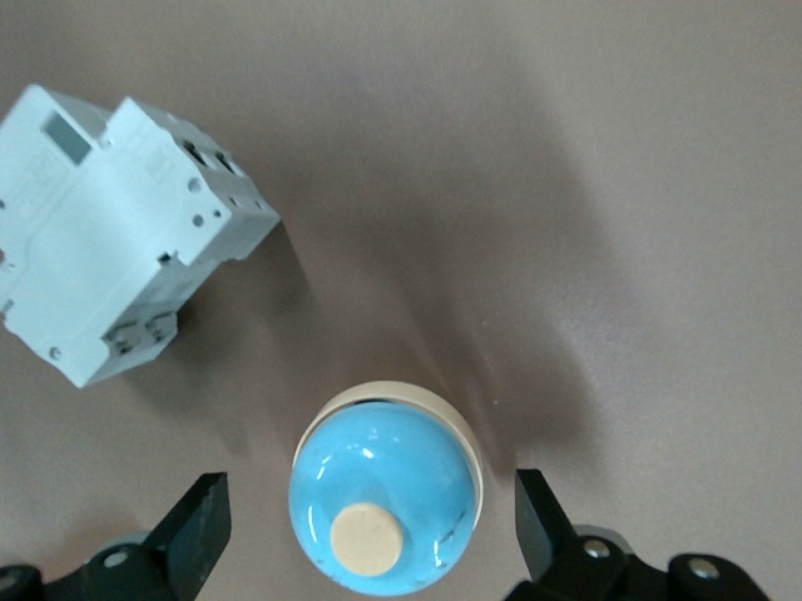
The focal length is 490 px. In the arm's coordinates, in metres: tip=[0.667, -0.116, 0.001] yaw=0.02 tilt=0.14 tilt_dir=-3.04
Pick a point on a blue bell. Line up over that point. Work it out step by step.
Blue bell: pixel (382, 495)
Where the gripper would land: (371, 478)
Offset right in the image ≈ 0.009 m
Offset up in the image ≈ 0.012 m (measured in the arm's xy plane; from this camera angle, the point appears below the landing spot)
Image right, in the arm's axes = (cos(yaw), sin(yaw)) = (cos(0.02), sin(0.02)) = (1.000, 0.020)
Image up, in the arm's axes = (-sin(yaw), cos(yaw)) = (-0.020, 1.000)
Move = offset right * image right + offset up * image up = 0.009 * (1.000, 0.020) + 0.012 * (-0.020, 1.000) = (0.009, 0.012) m
Goal = tip + move = (0.667, -0.116) + (0.009, 0.012) = (0.676, -0.104) m
Length of the move = sqrt(0.009^2 + 0.012^2) = 0.015 m
Lined up already (within 0.02 m)? 0.015 < 0.02, so yes
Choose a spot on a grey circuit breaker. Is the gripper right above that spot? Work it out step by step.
Grey circuit breaker: pixel (114, 237)
Where the gripper would land: (371, 478)
Offset right in the image ≈ -0.065 m
Offset up in the image ≈ 0.082 m
Image right, in the arm's axes = (cos(yaw), sin(yaw)) = (cos(0.02), sin(0.02)) = (1.000, 0.020)
Image up, in the arm's axes = (-sin(yaw), cos(yaw)) = (-0.020, 1.000)
Move = offset right * image right + offset up * image up = -0.065 * (1.000, 0.020) + 0.082 * (-0.020, 1.000) = (-0.067, 0.081) m
Goal = tip + move = (0.667, -0.116) + (-0.067, 0.081) = (0.600, -0.035) m
Length of the move = sqrt((-0.067)^2 + 0.081^2) = 0.105 m
Lined up (within 0.02 m)? 0.105 >= 0.02, so no
